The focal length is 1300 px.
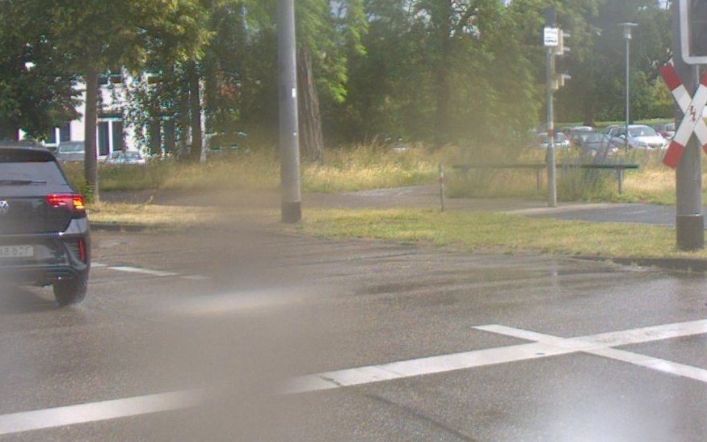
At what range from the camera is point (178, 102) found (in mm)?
47666

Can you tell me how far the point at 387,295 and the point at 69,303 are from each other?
9.92ft

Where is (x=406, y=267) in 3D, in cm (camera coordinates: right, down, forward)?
(62, 53, 1562)

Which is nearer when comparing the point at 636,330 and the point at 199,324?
the point at 636,330

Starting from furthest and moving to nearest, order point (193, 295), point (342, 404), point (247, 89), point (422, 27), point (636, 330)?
point (247, 89), point (422, 27), point (193, 295), point (636, 330), point (342, 404)

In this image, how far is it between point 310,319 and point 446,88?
109 ft

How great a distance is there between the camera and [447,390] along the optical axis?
790cm

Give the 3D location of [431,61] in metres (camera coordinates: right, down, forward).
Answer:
(2.43, -4.79, 41.02)

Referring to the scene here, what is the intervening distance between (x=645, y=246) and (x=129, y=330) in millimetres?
7491

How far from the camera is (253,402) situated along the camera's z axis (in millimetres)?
7694

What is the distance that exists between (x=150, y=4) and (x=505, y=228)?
352 inches

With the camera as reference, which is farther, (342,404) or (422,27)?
(422,27)

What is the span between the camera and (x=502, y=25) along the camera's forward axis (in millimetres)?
41552

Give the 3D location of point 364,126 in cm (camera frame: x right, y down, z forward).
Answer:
(39, -318, 4623)

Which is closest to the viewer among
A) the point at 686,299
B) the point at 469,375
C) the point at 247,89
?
the point at 469,375

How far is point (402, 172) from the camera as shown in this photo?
34.9m

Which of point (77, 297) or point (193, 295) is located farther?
point (193, 295)

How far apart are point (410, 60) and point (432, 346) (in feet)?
116

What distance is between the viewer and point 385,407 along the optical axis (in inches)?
292

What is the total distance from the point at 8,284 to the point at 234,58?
3352 centimetres

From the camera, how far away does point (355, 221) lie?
23.3 meters

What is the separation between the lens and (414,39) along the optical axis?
42183mm

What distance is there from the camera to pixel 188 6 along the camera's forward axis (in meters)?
26.9
